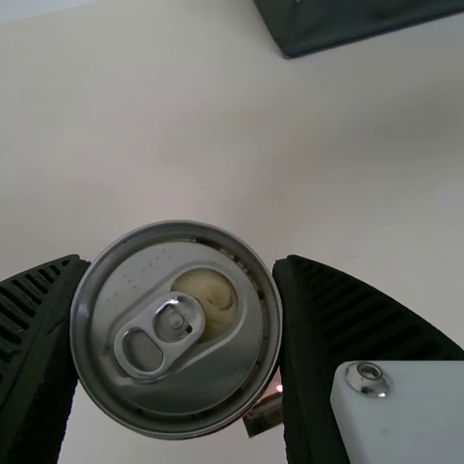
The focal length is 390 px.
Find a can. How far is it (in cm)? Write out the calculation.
Location: (165, 392)
Endpoints: (176, 222), (176, 439)
Size in pixels = 439 − 222 = 217 px
Actual size ≈ 5.5 cm
Depth = focal length × actual size ÷ size in pixels = 390 × 5.5 ÷ 217 = 9.9 cm
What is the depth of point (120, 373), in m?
0.10
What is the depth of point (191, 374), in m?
0.10
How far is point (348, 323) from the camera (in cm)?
9.0
